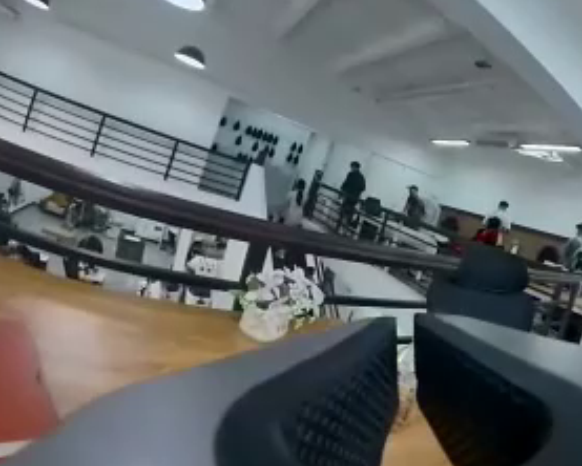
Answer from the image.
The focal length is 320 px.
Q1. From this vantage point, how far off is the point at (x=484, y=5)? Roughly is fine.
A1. 99 cm

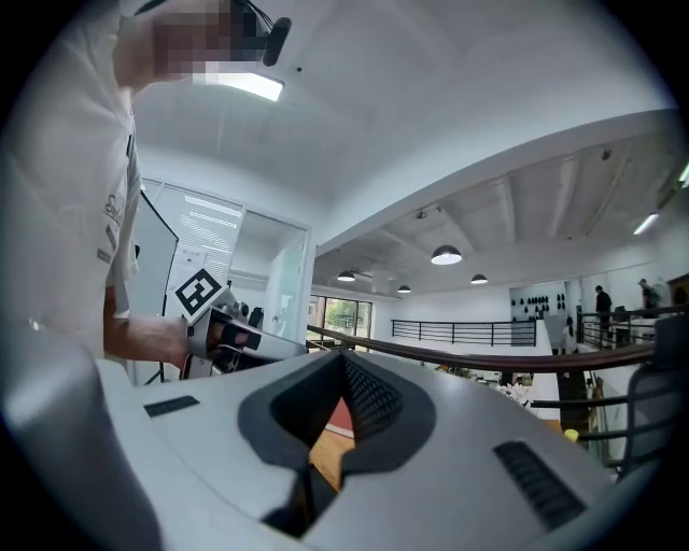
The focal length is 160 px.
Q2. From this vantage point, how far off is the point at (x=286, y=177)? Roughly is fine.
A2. 228 cm

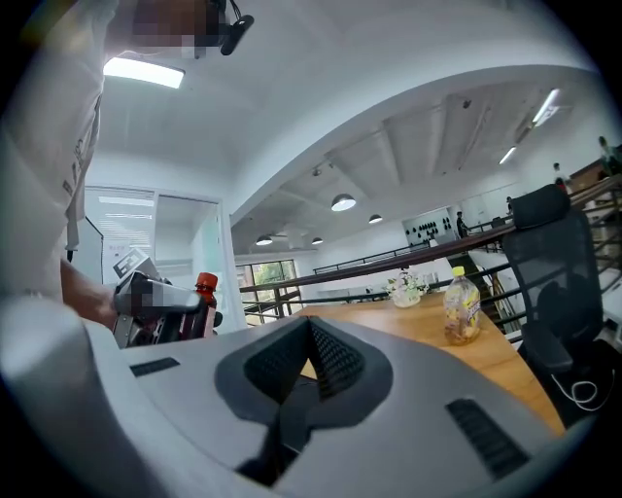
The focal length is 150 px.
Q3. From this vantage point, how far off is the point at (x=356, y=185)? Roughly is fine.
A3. 486 cm

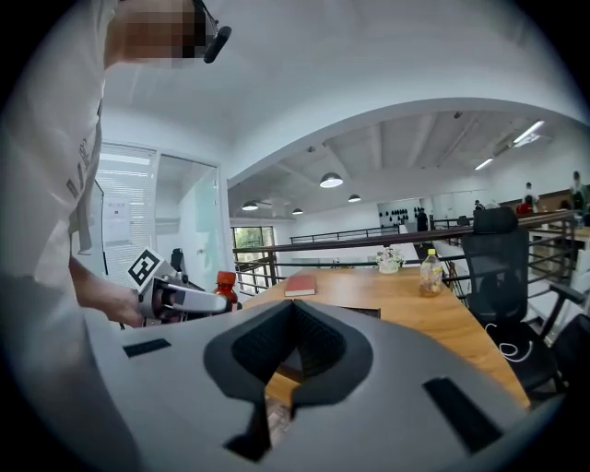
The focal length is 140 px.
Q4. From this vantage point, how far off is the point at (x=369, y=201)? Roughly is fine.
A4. 596 cm

